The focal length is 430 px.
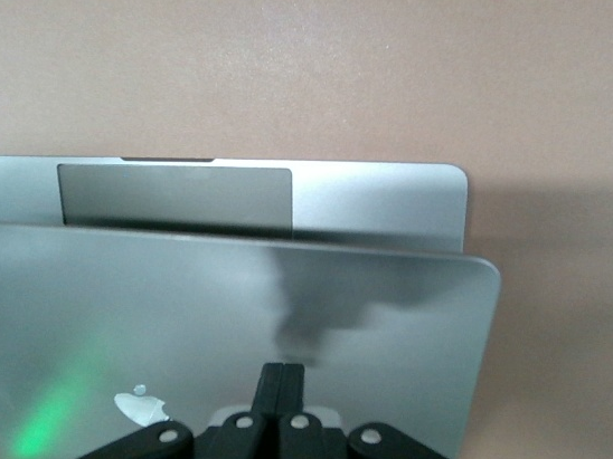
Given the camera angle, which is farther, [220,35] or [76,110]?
[76,110]

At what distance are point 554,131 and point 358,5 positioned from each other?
0.355 ft

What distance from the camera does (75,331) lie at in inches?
8.07

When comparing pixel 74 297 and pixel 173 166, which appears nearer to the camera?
pixel 74 297

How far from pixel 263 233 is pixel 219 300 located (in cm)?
5.4

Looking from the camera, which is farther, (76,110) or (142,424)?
(76,110)

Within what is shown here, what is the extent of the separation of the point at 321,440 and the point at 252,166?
14.4 centimetres

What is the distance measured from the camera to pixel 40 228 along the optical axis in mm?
186

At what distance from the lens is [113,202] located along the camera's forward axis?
0.240 metres

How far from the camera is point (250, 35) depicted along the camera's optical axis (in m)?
0.215

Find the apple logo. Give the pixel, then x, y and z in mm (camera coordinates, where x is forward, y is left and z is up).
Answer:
[141,408], at (216, 82, -89)

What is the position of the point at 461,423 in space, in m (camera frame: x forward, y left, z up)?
(0.182, -0.066, -0.083)

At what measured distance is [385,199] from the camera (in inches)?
8.28

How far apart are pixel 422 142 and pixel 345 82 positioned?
0.156 ft

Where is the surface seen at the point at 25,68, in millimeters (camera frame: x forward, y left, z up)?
(242, 156, 90)

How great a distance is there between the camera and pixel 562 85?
192mm

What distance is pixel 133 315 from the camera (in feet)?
0.637

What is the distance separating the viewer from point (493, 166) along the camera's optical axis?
0.205m
